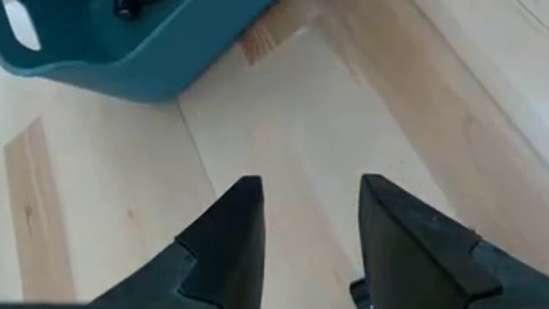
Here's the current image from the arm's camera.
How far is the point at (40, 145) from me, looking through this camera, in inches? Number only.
12.5

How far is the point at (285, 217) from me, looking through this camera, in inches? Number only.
8.8

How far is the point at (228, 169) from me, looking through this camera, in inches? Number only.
9.6

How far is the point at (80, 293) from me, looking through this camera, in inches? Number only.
10.5

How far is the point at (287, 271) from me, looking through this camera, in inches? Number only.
8.5

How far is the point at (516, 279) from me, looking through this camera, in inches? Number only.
2.6

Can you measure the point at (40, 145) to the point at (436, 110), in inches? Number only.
9.3

